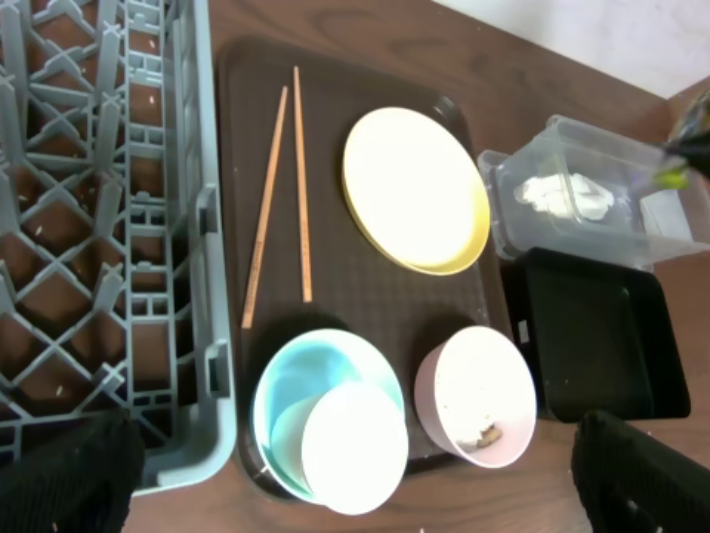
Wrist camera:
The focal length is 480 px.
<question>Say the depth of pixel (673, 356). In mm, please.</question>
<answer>619 mm.</answer>
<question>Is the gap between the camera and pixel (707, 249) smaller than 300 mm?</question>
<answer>No.</answer>
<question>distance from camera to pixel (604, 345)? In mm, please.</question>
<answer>603 mm.</answer>
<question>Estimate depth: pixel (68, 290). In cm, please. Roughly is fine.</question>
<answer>31 cm.</answer>
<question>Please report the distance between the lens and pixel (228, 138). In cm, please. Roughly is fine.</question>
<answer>42 cm.</answer>
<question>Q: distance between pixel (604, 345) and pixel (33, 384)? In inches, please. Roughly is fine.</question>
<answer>24 in.</answer>
